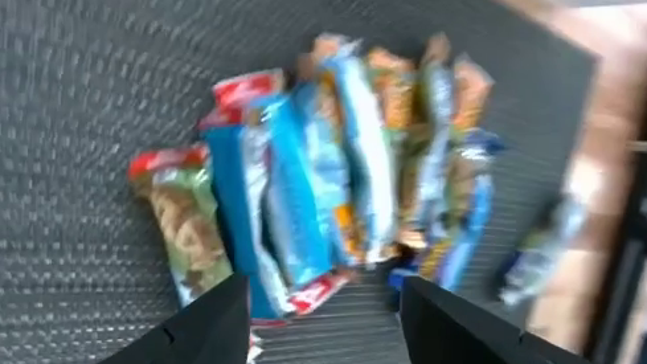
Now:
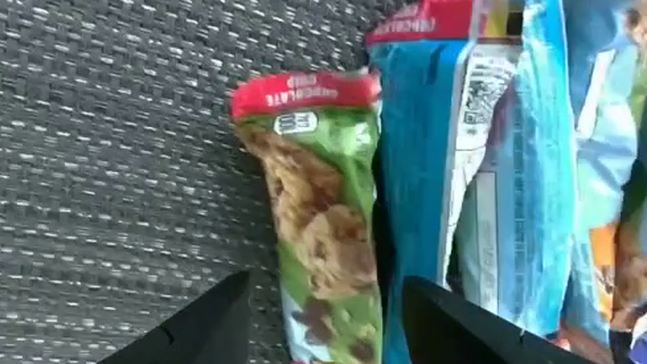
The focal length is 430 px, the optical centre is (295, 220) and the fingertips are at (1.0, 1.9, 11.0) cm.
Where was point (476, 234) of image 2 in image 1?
[274, 220]
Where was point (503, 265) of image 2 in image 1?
[289, 234]
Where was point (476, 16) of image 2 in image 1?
[244, 116]
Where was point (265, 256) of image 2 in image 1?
[160, 254]
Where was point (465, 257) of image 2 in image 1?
[272, 233]
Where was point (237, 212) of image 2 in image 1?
[138, 230]
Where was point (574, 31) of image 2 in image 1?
[300, 111]
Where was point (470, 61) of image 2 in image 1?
[246, 136]
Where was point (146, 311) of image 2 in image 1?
[87, 303]
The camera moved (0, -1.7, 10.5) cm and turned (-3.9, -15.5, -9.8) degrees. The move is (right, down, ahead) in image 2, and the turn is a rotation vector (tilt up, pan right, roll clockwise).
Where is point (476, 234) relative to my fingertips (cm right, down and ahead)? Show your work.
In image 1: (274, 220)
Lens distortion: small
With the camera's turn undone = (274, 220) rotated by (3.9, 15.5, 9.8) degrees = (394, 197)
Disparity in x = 394 - 476 = -82 px
Pixels from centre = 394 - 295 = 99 px
Depth = (focal length * move right - pixels from centre * move ahead) / disparity = (430 * 0 - 99 * 10.5) / (-82) = (0 - 1039.5) / (-82) = -1039.5 / (-82) = 12.7 cm
Right of the camera = (x - centre x) * depth / focal length = (476 - 295) * 12.7 / 430 = 5.3 cm
Down from the camera = (y - centre y) * depth / focal length = (234 - 220) * 12.7 / 430 = 0.4 cm
From the fingertips = (right, down, depth) - fingertips = (5.3, 0.4, 12.7) - (1.0, 1.9, 11.0) = (4.3, -1.5, 1.7) cm
Would closing now pinch that exact spot? no
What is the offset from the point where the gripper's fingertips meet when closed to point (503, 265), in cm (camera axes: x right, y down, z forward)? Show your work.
In image 1: (289, 234)
Lens distortion: small
With the camera's turn undone = (289, 234) rotated by (3.9, 15.5, 9.8) degrees = (407, 214)
Disparity in x = 407 - 503 = -96 px
Pixels from centre = 407 - 295 = 112 px
Depth = (focal length * move right - pixels from centre * move ahead) / disparity = (430 * 0 - 112 * 10.5) / (-96) = (0 - 1176) / (-96) = -1176 / (-96) = 12.2 cm
Right of the camera = (x - centre x) * depth / focal length = (503 - 295) * 12.2 / 430 = 5.9 cm
Down from the camera = (y - centre y) * depth / focal length = (265 - 220) * 12.2 / 430 = 1.3 cm
From the fingertips = (right, down, depth) - fingertips = (5.9, 1.3, 12.2) - (1.0, 1.9, 11.0) = (4.9, -0.6, 1.2) cm
Would closing now pinch that exact spot? maybe
